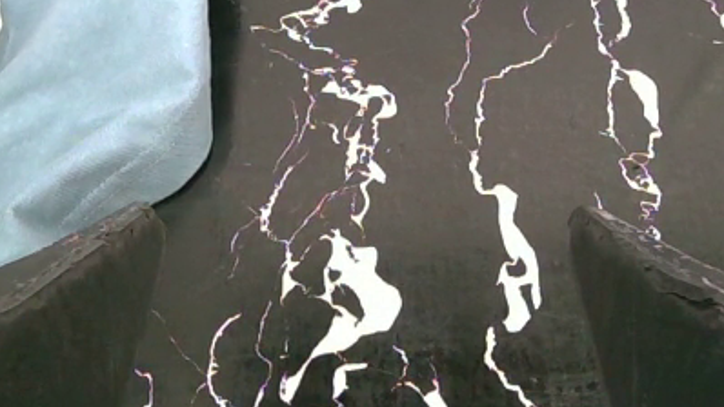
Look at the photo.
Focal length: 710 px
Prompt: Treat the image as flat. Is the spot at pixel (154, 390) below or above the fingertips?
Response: below

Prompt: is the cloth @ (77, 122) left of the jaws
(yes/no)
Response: yes

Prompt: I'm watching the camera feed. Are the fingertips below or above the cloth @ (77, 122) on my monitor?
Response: below

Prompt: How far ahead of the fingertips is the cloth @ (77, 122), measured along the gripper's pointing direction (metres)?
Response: 0.091

